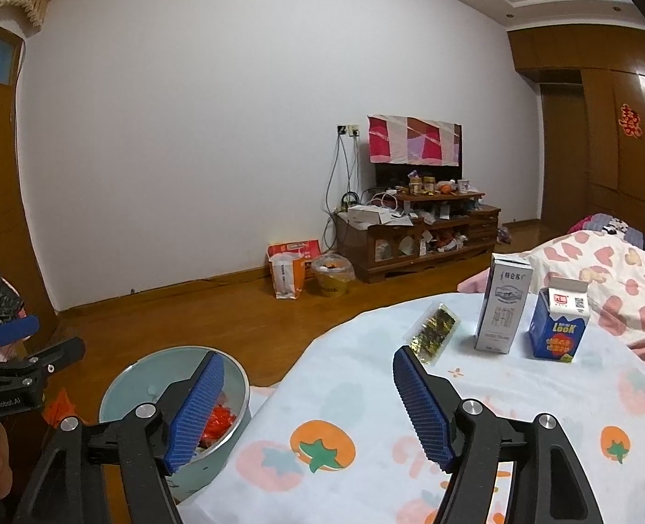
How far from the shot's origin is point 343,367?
1.094 feet

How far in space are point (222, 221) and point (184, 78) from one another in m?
1.08

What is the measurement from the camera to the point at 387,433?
0.789 ft

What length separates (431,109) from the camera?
2.19m

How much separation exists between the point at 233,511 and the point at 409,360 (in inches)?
7.99

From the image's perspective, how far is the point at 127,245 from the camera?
1680 mm

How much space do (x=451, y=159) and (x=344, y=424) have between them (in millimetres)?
2484

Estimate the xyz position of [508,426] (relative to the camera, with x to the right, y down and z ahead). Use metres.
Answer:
(0.060, 0.050, 0.065)

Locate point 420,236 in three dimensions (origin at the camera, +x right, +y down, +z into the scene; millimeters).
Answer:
(712, -188, 1987)

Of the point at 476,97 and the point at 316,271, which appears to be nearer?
the point at 316,271

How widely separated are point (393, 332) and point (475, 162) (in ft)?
9.39

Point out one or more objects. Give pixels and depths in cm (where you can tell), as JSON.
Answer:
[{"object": "tall grey carton", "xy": [503, 310], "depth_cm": 31.6}, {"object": "shorter blue carton", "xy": [560, 330]}, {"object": "flat gold-and-black snack packet", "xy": [432, 332], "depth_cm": 36.7}]

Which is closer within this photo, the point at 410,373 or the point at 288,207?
the point at 410,373

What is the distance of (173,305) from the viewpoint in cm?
174.9

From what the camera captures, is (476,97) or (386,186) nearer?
(386,186)

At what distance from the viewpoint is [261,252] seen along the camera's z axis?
6.821 feet

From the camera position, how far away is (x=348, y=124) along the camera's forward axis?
1.99m

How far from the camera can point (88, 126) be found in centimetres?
129.8
